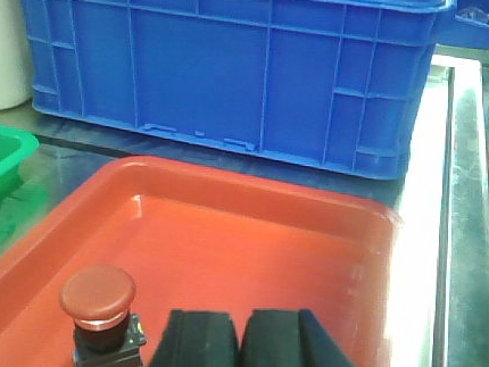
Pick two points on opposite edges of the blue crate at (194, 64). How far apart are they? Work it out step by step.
True size ≈ 39.6 cm
Opposite edges: (32, 54), (426, 80)
Size in pixels = sqrt((426 - 32)^2 + (80 - 54)^2) = 395 px
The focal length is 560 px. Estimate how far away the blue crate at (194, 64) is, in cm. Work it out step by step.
Distance = focal length * true size / size in pixels = 560 * 39.6 / 395 = 56.1 cm
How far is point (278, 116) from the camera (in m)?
0.537
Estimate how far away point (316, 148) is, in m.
0.541
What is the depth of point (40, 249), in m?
0.394
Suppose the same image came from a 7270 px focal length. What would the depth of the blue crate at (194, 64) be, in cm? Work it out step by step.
Distance = focal length * true size / size in pixels = 7270 * 39.6 / 395 = 728.8 cm
